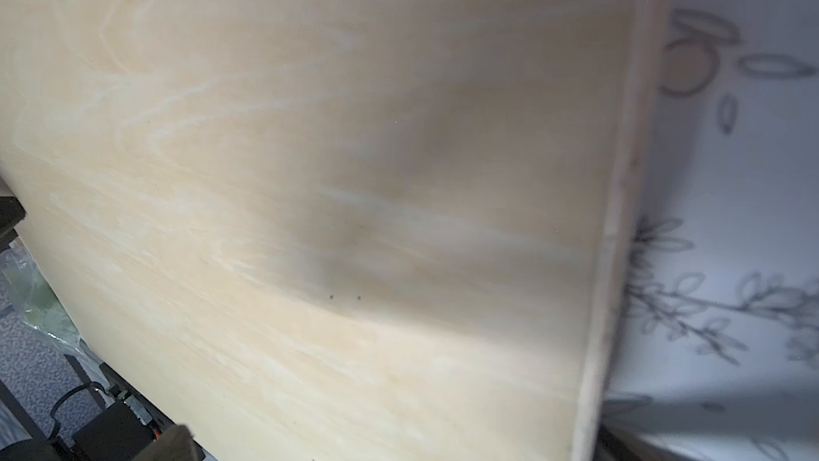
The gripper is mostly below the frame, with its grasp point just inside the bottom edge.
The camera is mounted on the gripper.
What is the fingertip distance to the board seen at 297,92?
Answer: 0.079 m in a straight line.
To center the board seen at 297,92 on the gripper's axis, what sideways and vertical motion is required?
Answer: You'd move 0.018 m to the left and 0.075 m up.
